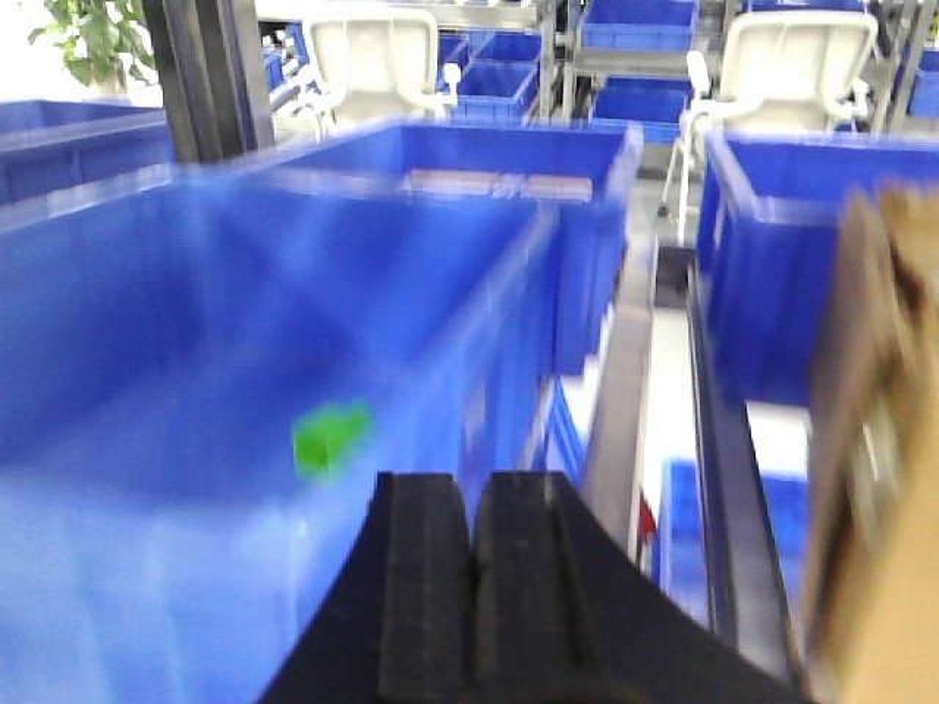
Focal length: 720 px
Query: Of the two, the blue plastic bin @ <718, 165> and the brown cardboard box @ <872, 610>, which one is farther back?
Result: The blue plastic bin
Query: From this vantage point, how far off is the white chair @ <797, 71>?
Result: 1.976 meters
